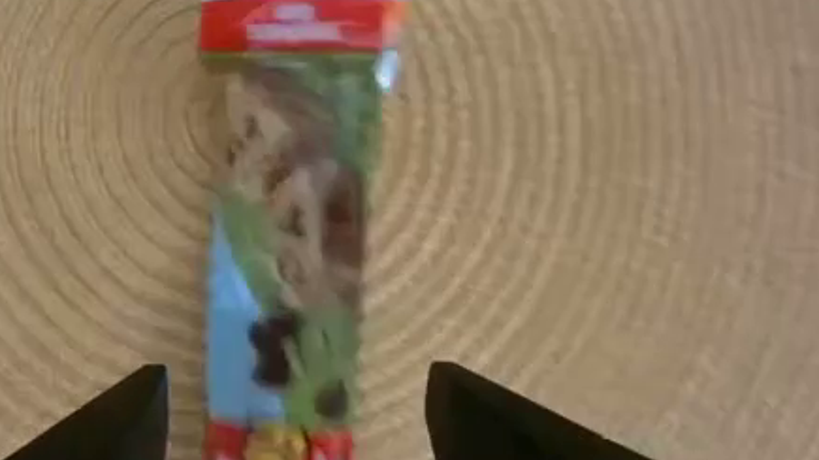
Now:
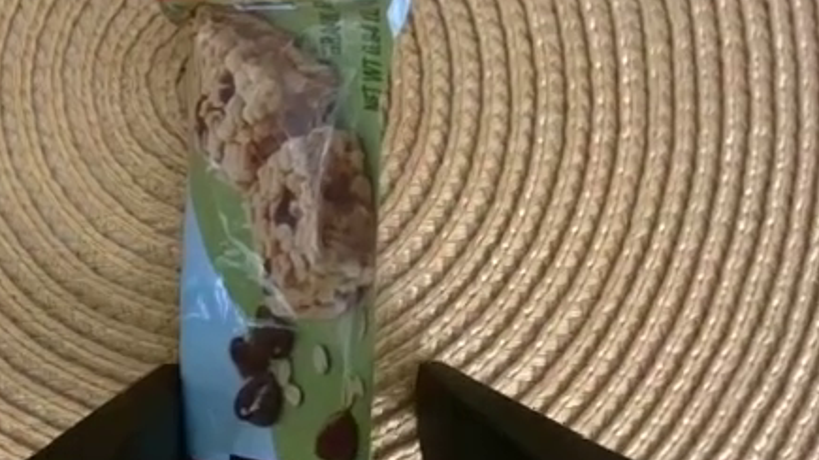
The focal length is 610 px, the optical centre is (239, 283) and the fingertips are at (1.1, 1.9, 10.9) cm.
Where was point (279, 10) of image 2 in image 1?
[295, 67]
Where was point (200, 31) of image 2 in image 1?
[232, 81]
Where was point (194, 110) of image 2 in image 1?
[225, 142]
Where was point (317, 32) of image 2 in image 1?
[323, 85]
